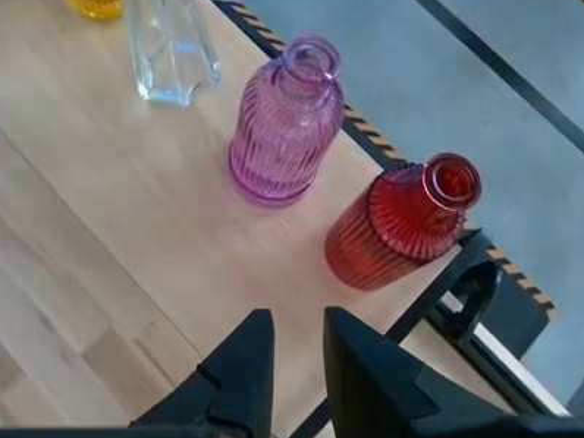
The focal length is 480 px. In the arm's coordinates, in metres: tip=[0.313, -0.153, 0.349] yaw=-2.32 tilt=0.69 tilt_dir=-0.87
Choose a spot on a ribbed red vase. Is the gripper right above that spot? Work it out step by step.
Ribbed red vase: at (399, 224)
Going straight down, the gripper lands at: (226, 385)
Gap right in the image ≈ 0.080 m
Gap up in the image ≈ 0.074 m
Image right, in the arm's axes = (cos(yaw), sin(yaw)) = (cos(-2.32), sin(-2.32)) = (-0.681, -0.732)
Image up, in the arm's axes = (-sin(yaw), cos(yaw)) = (0.732, -0.681)
Move = gap right × image right + gap up × image up = 0.080 × (-0.681, -0.732) + 0.074 × (0.732, -0.681) = (0.000, -0.109) m
Target = tip + move = (0.313, -0.153) + (0.000, -0.109) = (0.313, -0.262) m
Length of the move = √(0.000² + (-0.109)²) = 0.109 m
Lined up (within 0.02 m)? 0.109 ≥ 0.02, so no
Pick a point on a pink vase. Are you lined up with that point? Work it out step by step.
Pink vase: at (292, 98)
Going straight down, the gripper lands at: (226, 385)
Gap right in the image ≈ 0.020 m
Gap up in the image ≈ 0.136 m
Image right, in the arm's axes = (cos(yaw), sin(yaw)) = (cos(-2.32), sin(-2.32)) = (-0.681, -0.732)
Image up, in the arm's axes = (-sin(yaw), cos(yaw)) = (0.732, -0.681)
Move = gap right × image right + gap up × image up = 0.020 × (-0.681, -0.732) + 0.136 × (0.732, -0.681) = (0.086, -0.107) m
Target = tip + move = (0.313, -0.153) + (0.086, -0.107) = (0.399, -0.260) m
Length of the move = √(0.086² + (-0.107)²) = 0.137 m
Lined up (within 0.02 m)? 0.137 ≥ 0.02, so no
